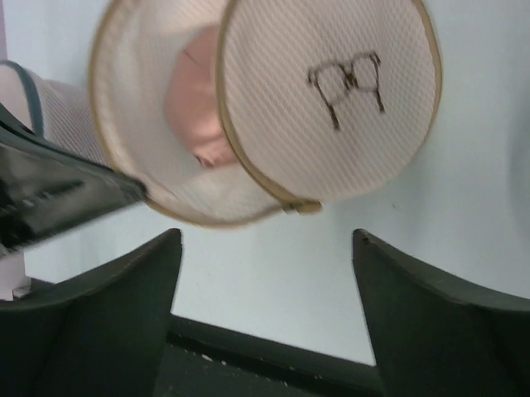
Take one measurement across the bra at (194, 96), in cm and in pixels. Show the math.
True size ≈ 7.8 cm
Edges: (188, 43), (204, 166)
Apparent size = √((204 − 188)² + (166 − 43)²) = 124 px
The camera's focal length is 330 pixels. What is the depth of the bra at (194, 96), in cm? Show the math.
Distance = focal length × true size / apparent size = 330 × 7.8 / 124 = 20.8 cm
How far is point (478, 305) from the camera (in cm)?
6.4
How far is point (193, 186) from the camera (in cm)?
21.4
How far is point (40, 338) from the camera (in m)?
0.06
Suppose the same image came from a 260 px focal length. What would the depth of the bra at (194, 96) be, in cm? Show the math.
Distance = focal length × true size / apparent size = 260 × 7.8 / 124 = 16.4 cm
